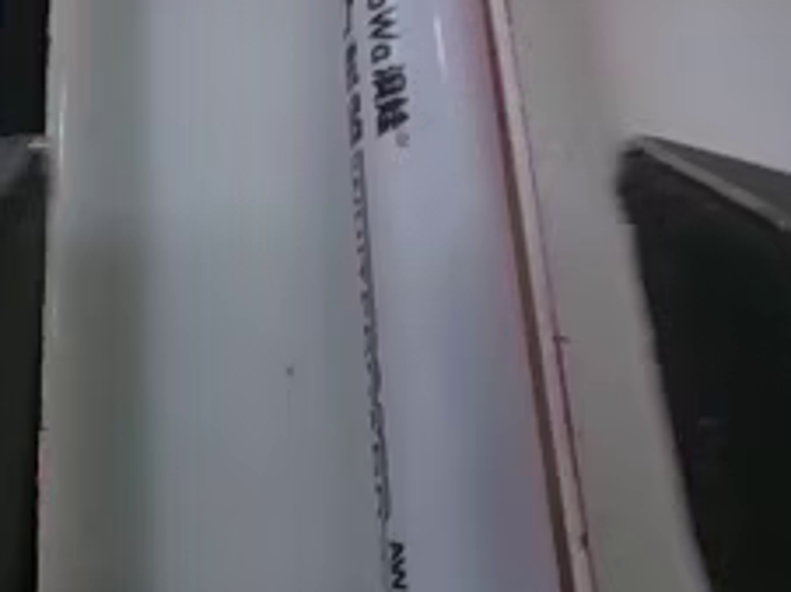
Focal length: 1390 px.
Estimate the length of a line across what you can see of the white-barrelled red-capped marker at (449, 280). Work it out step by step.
Physical size ≈ 1.3 cm
Edges: (359, 292), (516, 272)
Size in the image = √((516 - 359)² + (292 - 272)²) = 158 px
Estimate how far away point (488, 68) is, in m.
0.123
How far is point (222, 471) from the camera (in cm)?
12.0
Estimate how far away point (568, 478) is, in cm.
11.1
